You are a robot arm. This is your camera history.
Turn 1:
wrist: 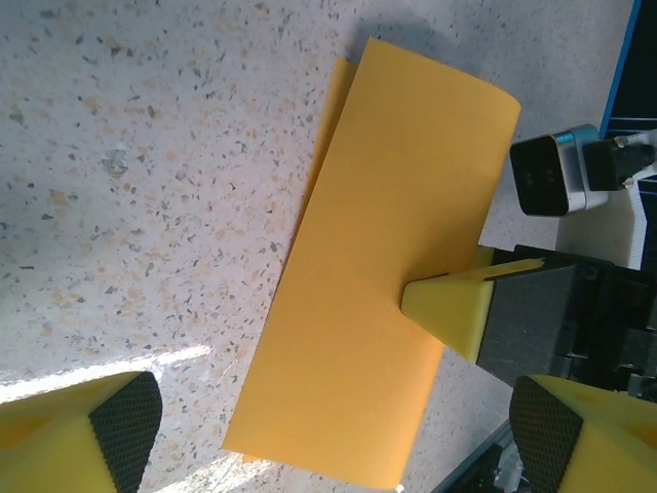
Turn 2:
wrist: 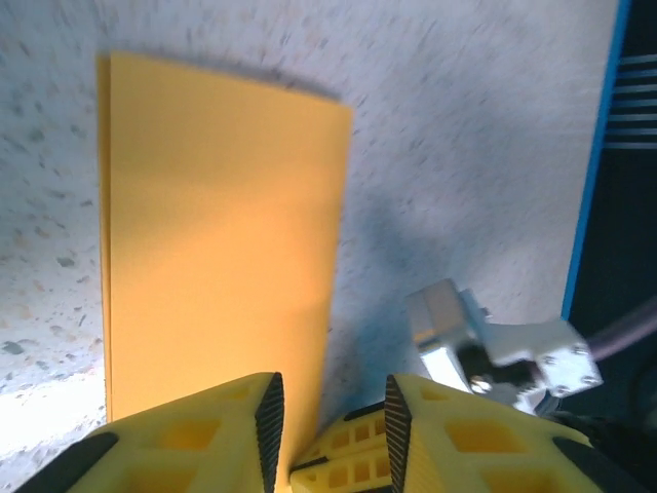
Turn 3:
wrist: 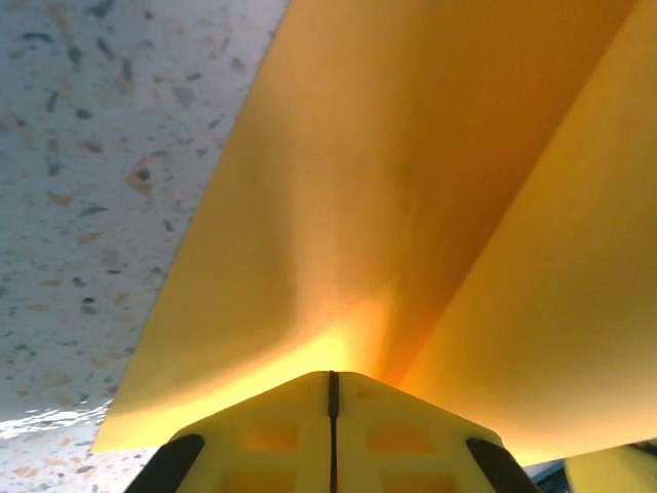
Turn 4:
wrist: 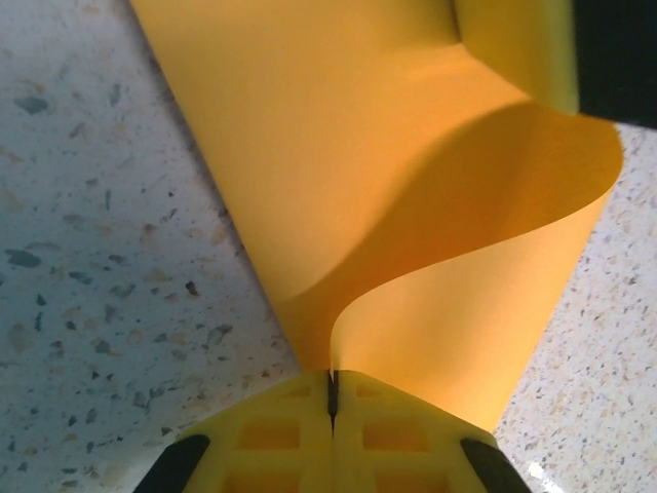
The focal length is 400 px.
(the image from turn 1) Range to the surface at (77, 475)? Around 66 millimetres
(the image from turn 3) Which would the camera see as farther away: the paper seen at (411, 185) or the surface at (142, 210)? The paper seen at (411, 185)
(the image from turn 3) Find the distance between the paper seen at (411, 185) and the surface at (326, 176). Around 24 millimetres
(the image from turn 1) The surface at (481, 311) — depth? Around 161 millimetres
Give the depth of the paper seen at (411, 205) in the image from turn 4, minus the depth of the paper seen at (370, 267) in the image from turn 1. -85 millimetres
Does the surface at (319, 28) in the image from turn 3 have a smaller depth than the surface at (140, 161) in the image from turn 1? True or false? True
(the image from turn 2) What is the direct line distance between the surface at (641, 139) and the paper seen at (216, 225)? Around 607 millimetres
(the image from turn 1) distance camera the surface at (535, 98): Around 364 millimetres
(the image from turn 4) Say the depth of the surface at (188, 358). Around 86 millimetres
